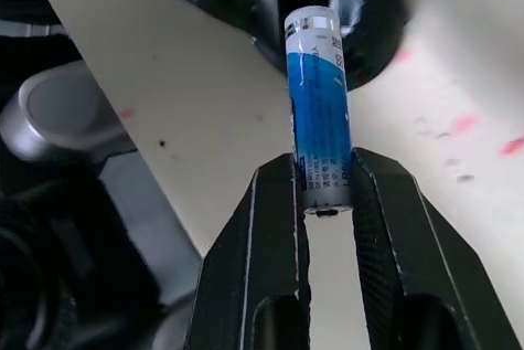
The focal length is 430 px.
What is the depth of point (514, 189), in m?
0.155
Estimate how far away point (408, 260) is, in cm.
6.3
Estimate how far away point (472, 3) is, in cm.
16.1
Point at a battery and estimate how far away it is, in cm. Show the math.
Pixel: (319, 123)
Endpoints: (292, 112), (348, 107)
Apparent size = √((348 - 292)² + (112 - 107)²) = 56 px
Real size ≈ 1.3 cm
Distance = focal length × real size / apparent size = 430 × 1.3 / 56 = 10.0 cm
